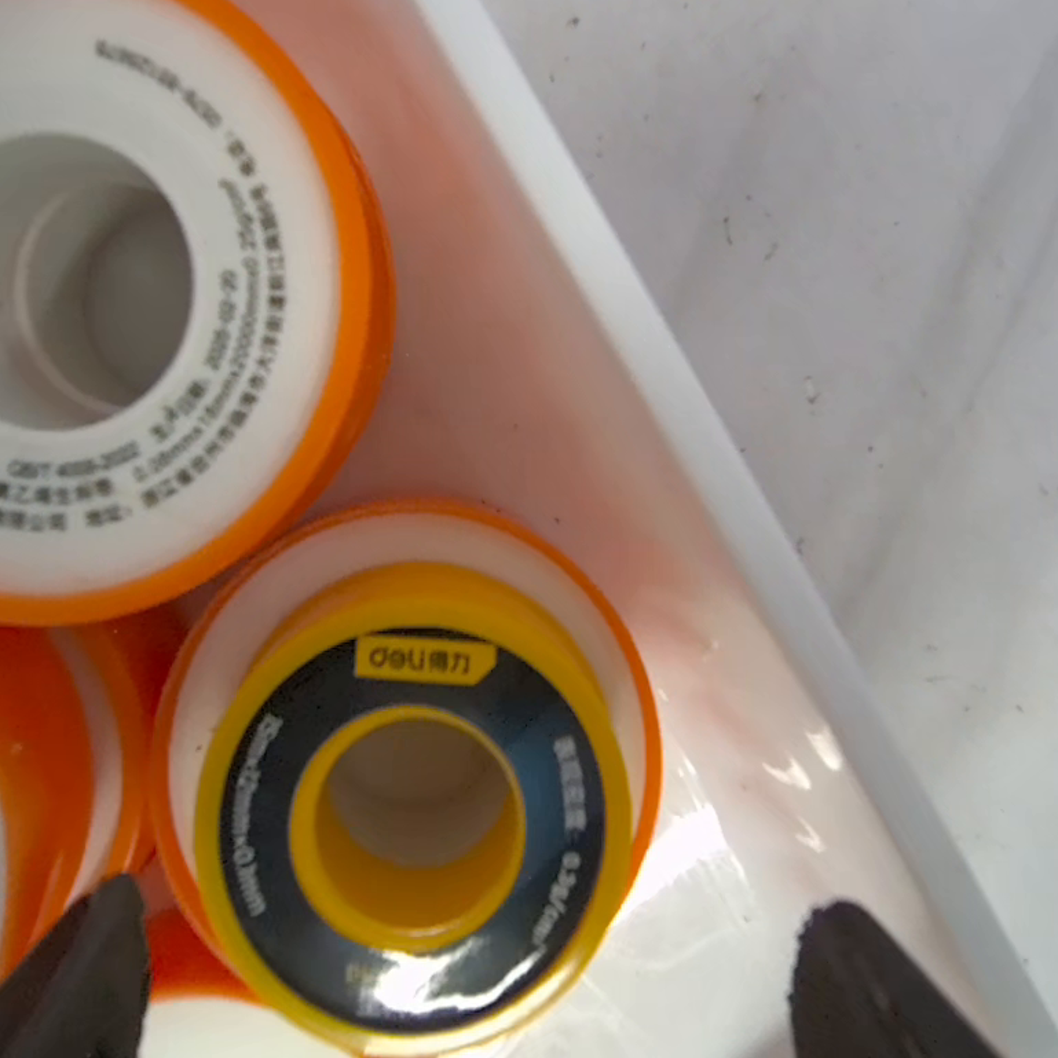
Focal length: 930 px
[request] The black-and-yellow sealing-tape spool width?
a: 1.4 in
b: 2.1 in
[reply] b
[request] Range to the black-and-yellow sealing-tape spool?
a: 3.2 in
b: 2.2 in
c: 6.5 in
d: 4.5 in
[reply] d
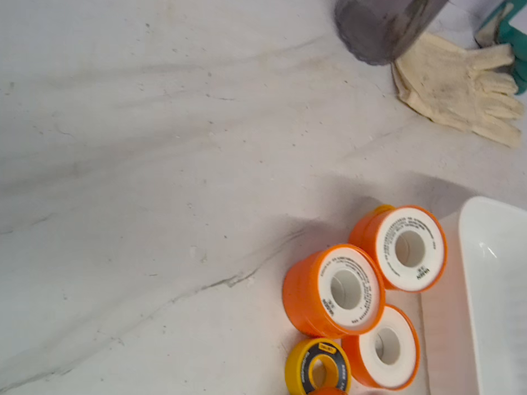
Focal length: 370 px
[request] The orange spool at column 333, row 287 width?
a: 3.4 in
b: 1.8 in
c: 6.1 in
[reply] a
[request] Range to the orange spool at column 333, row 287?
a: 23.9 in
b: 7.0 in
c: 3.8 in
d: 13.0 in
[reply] d
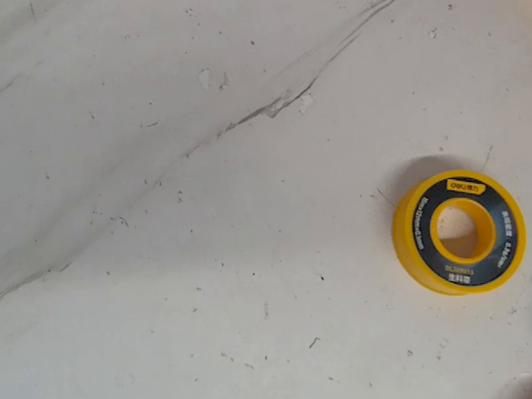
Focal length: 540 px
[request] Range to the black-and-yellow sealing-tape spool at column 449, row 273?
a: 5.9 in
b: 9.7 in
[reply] b
